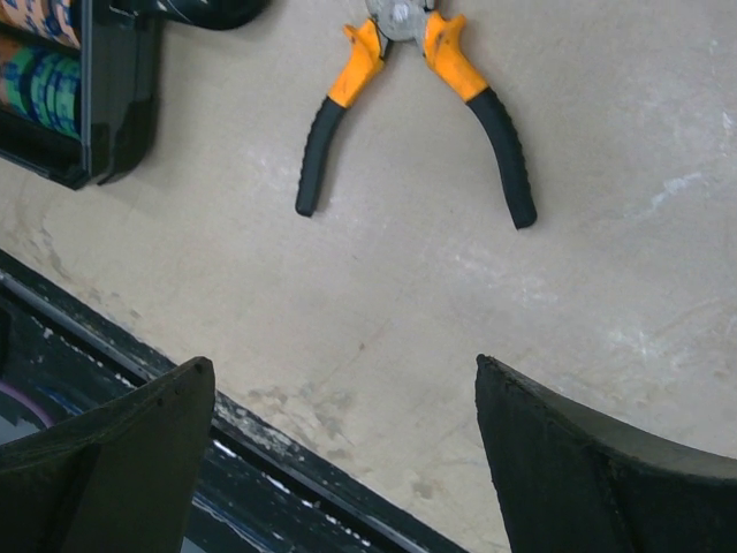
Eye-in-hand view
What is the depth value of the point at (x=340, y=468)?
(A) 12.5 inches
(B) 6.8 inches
(A)
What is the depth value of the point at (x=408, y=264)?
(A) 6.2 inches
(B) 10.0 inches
(B)
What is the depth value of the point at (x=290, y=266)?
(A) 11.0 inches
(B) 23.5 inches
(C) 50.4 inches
(A)
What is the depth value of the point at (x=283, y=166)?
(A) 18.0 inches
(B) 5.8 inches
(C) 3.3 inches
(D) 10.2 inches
(D)
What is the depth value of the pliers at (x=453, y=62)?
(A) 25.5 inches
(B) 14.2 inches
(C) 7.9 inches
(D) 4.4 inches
(C)
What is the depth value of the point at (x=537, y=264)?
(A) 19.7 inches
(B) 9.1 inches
(B)
